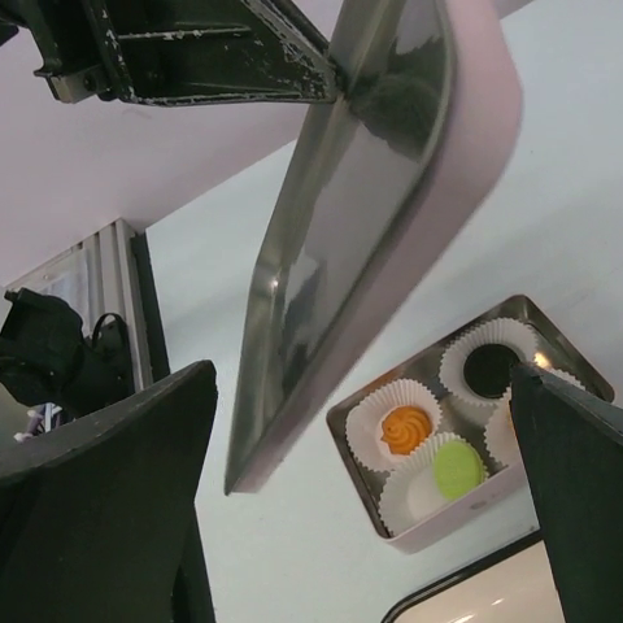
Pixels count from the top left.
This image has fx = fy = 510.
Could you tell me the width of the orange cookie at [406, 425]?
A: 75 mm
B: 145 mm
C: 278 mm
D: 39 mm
D: 39 mm
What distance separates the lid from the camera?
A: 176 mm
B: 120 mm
B: 120 mm
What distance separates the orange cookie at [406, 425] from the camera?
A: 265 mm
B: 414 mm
B: 414 mm
